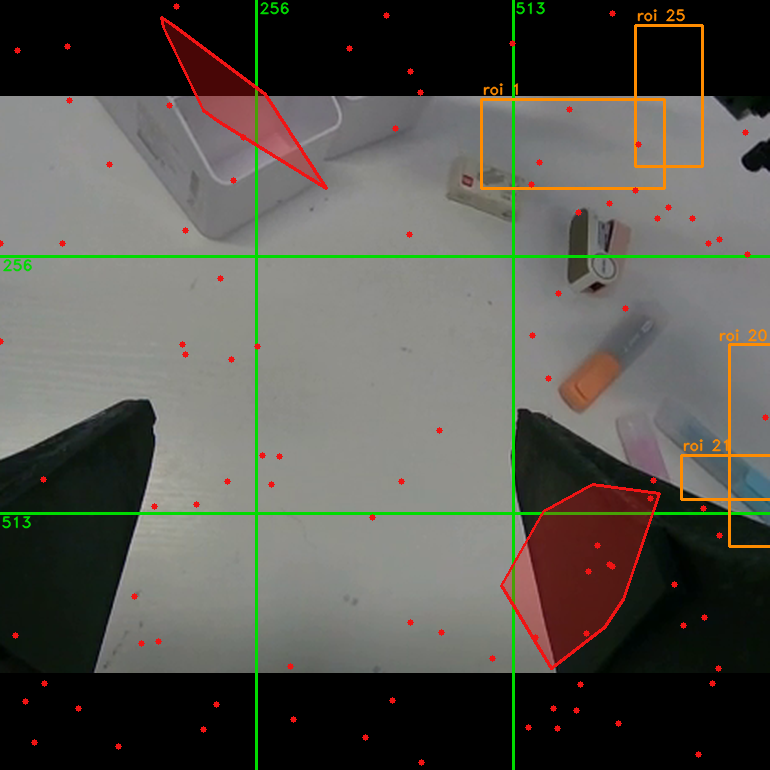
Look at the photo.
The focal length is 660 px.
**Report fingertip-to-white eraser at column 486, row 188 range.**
374 millimetres

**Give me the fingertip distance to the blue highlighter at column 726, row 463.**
429 millimetres

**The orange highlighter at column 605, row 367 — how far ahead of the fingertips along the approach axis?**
203 millimetres

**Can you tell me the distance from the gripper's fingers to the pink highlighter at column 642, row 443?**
386 millimetres

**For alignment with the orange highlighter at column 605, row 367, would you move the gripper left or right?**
right

